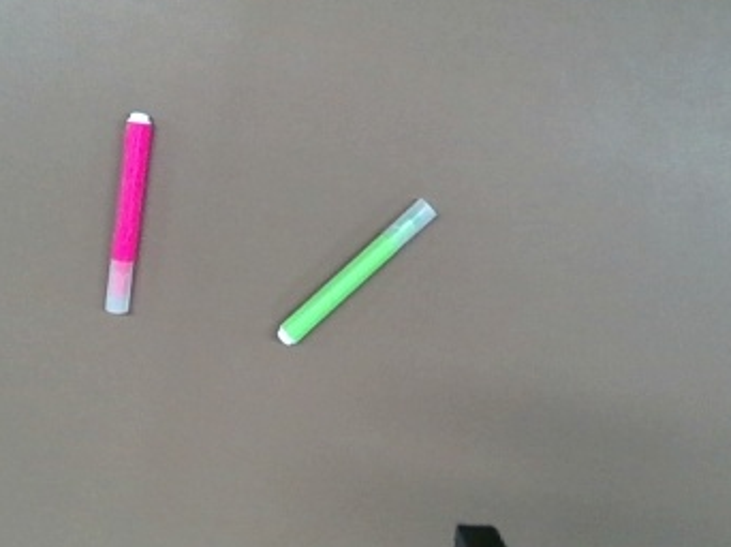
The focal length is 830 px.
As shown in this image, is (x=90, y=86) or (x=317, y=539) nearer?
(x=90, y=86)

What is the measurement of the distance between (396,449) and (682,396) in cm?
20.0

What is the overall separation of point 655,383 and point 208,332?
30.7 cm

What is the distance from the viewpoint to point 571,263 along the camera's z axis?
0.573 metres

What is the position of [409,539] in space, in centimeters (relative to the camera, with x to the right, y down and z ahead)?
(2.9, 18.7, 59.4)

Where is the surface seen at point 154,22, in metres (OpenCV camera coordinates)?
(-0.137, -0.163, 0.520)

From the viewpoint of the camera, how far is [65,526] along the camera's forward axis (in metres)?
0.569

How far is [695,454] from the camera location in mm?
603

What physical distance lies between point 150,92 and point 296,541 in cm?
32.6

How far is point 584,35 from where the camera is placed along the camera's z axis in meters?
0.549

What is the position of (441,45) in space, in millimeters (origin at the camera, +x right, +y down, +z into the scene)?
(48, -148, 541)

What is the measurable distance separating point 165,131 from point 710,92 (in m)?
0.358

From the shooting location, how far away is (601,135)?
560 millimetres

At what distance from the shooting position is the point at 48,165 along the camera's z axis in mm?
527

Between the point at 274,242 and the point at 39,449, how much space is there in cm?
21.9

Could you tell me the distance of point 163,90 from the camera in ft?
1.730

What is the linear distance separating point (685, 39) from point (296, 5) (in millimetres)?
254

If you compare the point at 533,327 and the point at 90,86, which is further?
the point at 533,327

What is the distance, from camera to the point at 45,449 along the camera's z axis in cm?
55.8

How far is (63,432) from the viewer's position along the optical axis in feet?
1.829

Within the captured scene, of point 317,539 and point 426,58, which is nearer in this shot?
point 426,58
